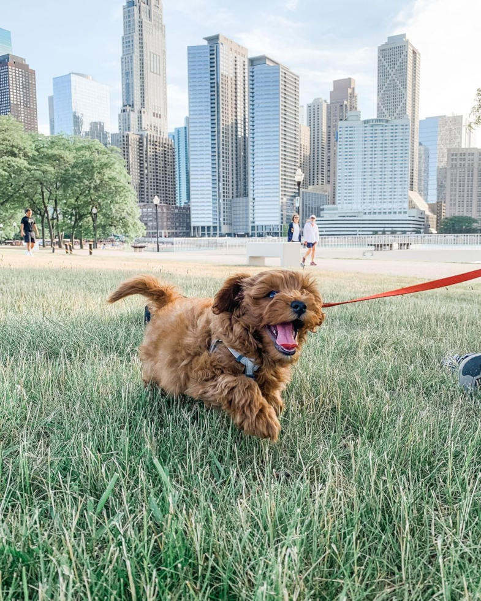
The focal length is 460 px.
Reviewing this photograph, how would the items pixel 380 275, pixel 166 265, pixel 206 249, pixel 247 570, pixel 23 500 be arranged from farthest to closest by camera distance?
pixel 206 249 > pixel 166 265 > pixel 380 275 > pixel 23 500 > pixel 247 570

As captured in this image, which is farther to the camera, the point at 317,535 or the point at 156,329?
the point at 156,329

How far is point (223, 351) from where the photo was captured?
2342mm

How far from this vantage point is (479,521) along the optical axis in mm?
1574

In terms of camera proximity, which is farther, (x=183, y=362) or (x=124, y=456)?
(x=183, y=362)

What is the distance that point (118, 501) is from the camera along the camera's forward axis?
1.64 meters

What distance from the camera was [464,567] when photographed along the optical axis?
136cm

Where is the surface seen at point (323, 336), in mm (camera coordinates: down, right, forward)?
(351, 796, 4395)

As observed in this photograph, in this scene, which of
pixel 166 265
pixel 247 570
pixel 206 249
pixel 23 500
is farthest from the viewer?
pixel 206 249

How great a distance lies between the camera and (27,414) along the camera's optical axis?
2400mm

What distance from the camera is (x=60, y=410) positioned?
99.2 inches

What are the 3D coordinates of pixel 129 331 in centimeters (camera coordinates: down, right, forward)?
(30, -108, 446)

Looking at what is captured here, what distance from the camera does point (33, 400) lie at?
2.66 metres

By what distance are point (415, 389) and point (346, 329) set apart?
1.92 meters

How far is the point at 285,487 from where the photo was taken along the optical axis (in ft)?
5.79

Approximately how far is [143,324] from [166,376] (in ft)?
7.48

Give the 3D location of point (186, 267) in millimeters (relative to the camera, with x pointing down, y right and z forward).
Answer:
(-1021, -1680, 14227)

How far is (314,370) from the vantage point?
10.7 feet

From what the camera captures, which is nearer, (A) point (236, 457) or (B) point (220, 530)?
(B) point (220, 530)

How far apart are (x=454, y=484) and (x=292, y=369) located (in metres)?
1.60

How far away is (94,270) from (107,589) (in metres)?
10.9

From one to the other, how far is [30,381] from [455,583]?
2.53 meters

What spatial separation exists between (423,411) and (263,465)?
1.11m
